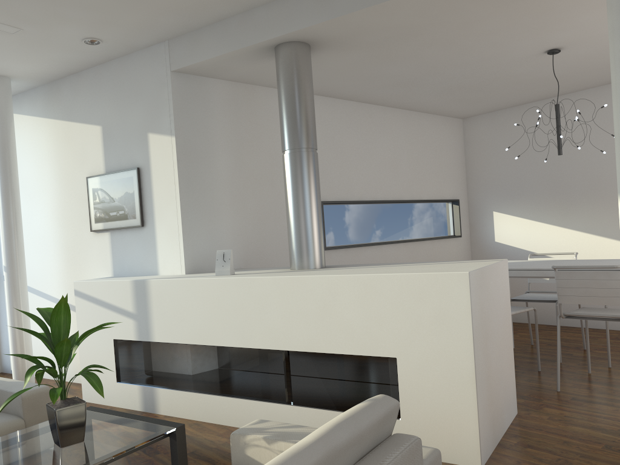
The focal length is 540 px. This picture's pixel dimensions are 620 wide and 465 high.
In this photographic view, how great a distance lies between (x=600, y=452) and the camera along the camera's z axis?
7.76 ft

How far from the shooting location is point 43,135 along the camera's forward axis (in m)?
4.35

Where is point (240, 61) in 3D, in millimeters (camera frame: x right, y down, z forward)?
(-452, -1196, 3467)

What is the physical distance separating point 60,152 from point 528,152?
4298 millimetres

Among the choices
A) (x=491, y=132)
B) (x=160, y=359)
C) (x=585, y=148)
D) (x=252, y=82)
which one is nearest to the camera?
(x=160, y=359)

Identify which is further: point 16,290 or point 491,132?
point 491,132

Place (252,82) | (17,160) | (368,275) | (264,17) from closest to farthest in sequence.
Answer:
(368,275)
(264,17)
(252,82)
(17,160)

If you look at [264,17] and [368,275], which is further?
[264,17]

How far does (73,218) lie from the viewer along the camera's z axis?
4.20 m

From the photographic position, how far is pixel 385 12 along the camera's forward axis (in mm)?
2851

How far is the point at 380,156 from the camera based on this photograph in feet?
16.2

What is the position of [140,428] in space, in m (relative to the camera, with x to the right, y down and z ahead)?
(-0.71, 0.77, 2.26)

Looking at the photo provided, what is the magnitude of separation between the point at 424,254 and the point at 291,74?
2728 millimetres

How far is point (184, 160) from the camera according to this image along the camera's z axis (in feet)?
11.9

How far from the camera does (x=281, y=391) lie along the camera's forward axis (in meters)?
2.86

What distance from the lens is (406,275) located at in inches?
95.5

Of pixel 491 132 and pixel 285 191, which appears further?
pixel 491 132

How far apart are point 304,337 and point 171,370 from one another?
104cm

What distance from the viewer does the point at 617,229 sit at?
4785 millimetres

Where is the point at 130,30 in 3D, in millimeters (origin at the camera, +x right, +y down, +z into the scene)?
(-1123, -1352, 3359)

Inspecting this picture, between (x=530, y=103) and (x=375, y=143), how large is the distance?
1.69 m

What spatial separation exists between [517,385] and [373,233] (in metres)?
2.01

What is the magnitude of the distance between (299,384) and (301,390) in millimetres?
32
